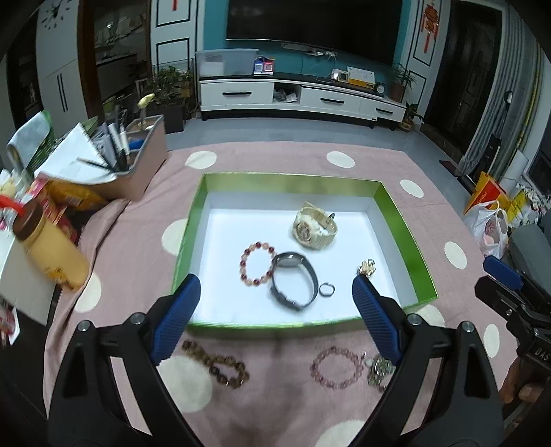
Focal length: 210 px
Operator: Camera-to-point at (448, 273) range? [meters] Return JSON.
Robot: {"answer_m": 0.278}
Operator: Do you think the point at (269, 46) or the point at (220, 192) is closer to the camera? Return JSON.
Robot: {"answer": "point at (220, 192)"}
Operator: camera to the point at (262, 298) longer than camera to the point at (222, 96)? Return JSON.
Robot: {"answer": false}
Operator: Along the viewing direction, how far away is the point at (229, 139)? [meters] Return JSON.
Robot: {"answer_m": 1.400}
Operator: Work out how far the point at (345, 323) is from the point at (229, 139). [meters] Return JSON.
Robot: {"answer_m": 1.446}
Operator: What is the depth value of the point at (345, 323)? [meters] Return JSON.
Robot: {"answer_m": 0.166}
